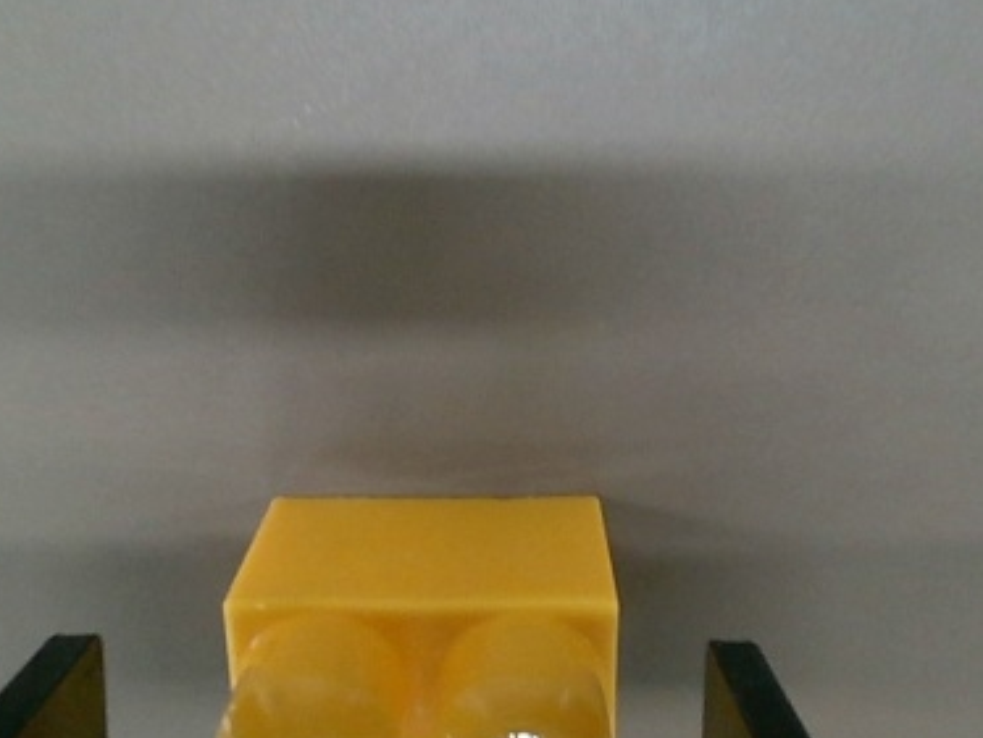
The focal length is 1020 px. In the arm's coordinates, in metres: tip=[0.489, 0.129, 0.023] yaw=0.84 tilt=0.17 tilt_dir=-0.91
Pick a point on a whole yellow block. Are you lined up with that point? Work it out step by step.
Whole yellow block: at (421, 660)
Where the gripper would land: (409, 664)
Error right in the picture ≈ 0.002 m
Error up in the picture ≈ 0.005 m
Picture right, in the arm's axes = (cos(yaw), sin(yaw)) = (cos(0.84), sin(0.84)) = (0.667, 0.745)
Picture up, in the arm's axes = (-sin(yaw), cos(yaw)) = (-0.745, 0.667)
Move = error right × picture right + error up × picture up = 0.002 × (0.667, 0.745) + 0.005 × (-0.745, 0.667) = (-0.002, 0.005) m
Target = tip + move = (0.489, 0.129) + (-0.002, 0.005) = (0.487, 0.134) m
Length of the move = √((-0.002)² + 0.005²) = 0.005 m
Lined up (within 0.02 m)? 0.005 < 0.02, so yes
